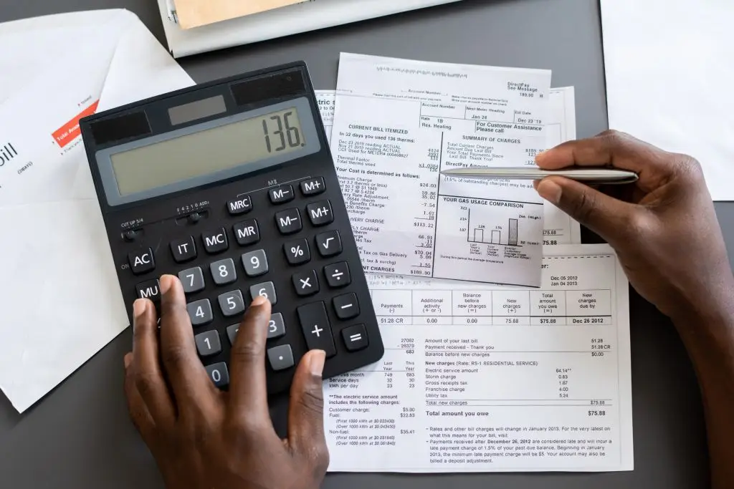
What is the distance between the surface at [545, 212] and the paper document at [494, 374], measured point to point? No need to be exact. The distance is about 12 centimetres.
So how far away from us is the silver pen in this picture? No need to be exact. Around 65 centimetres.
Determine whether the plus key at [316, 328] is positioned at a distance of less than 49 centimetres from the camera. Answer yes or no. no
